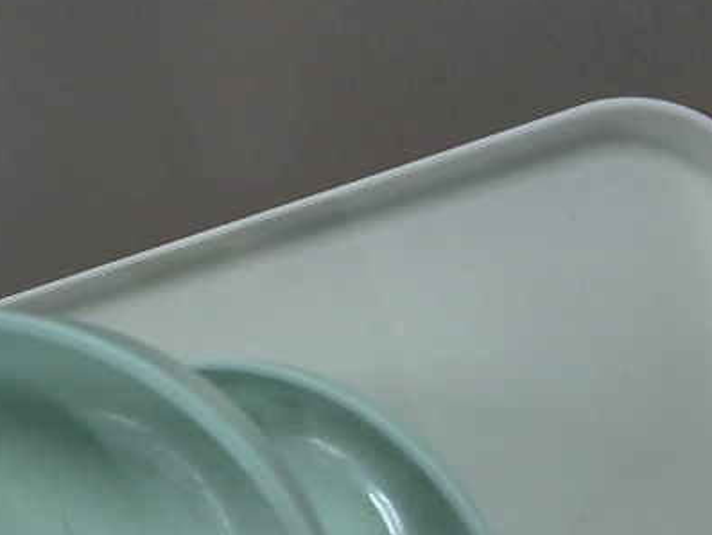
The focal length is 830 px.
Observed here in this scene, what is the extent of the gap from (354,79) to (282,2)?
33mm

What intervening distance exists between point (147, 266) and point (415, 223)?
84 millimetres

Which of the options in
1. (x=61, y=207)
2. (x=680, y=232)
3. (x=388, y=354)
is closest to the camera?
(x=680, y=232)

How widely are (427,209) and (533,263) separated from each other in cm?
3.2

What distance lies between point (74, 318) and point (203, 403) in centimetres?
9.8

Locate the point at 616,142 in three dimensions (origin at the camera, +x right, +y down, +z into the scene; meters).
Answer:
(0.066, -0.032, 0.219)

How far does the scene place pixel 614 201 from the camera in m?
0.222

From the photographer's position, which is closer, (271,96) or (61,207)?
(271,96)

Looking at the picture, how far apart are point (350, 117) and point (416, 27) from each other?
0.103ft

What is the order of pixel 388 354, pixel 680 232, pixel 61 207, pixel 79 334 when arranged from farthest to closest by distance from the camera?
pixel 61 207, pixel 388 354, pixel 680 232, pixel 79 334

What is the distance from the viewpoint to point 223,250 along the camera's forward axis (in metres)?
0.250

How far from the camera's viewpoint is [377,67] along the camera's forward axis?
0.780 ft

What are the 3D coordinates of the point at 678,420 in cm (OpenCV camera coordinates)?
(8.2, 3.9, 22.3)

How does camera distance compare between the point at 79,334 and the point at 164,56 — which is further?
the point at 164,56

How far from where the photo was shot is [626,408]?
226 millimetres

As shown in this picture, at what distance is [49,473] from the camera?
0.189m

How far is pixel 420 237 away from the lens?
0.236m

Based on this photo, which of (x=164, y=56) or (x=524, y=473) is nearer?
(x=524, y=473)

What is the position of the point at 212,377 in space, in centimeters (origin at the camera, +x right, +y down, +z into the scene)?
(-4.2, 3.3, 24.5)

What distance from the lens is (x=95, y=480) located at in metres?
0.190

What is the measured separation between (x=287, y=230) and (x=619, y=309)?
0.305ft

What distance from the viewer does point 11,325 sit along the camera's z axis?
7.03 inches

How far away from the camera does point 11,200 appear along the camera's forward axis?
27.3 centimetres
